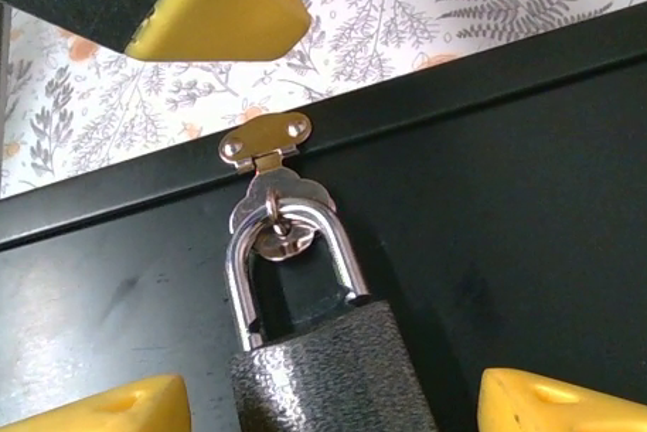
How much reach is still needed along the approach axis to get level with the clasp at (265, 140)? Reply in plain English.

The remaining forward travel before the fingers are even with the clasp at (265, 140) is 2.0 in.

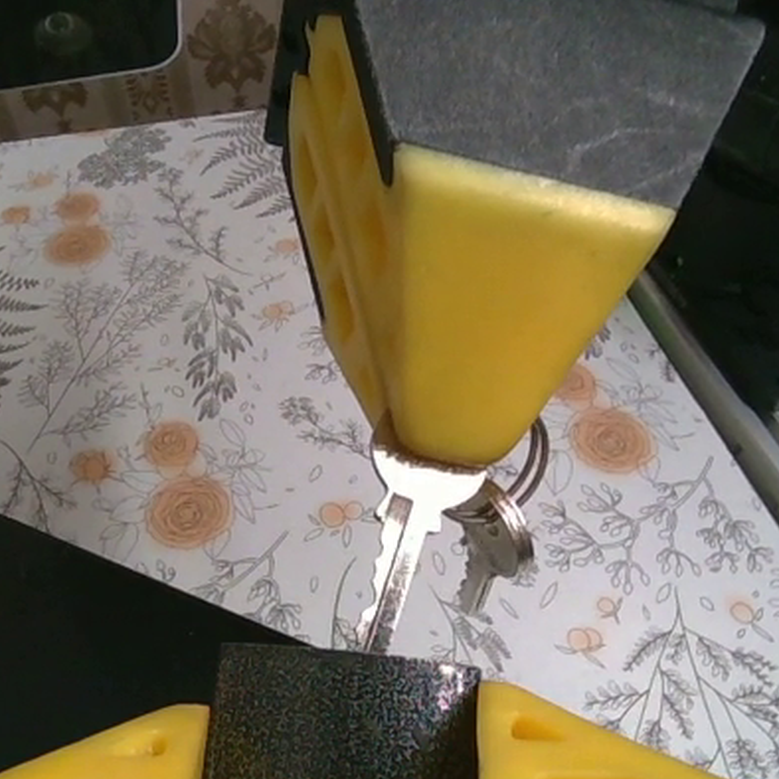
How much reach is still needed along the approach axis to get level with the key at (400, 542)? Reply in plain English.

The remaining forward travel before the fingers are even with the key at (400, 542) is 0.6 in.

